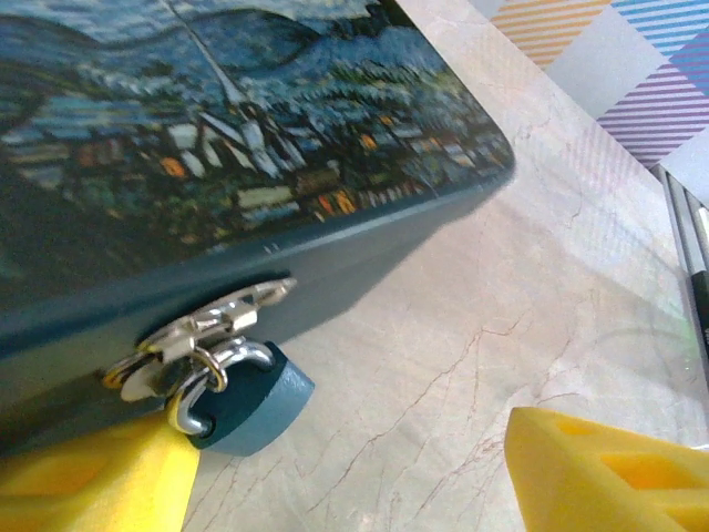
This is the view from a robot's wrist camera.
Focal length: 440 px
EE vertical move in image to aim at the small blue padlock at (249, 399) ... up
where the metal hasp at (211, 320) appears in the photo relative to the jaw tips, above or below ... above
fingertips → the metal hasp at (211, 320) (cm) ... 4.5
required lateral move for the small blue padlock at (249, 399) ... left
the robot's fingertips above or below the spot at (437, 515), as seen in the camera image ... above
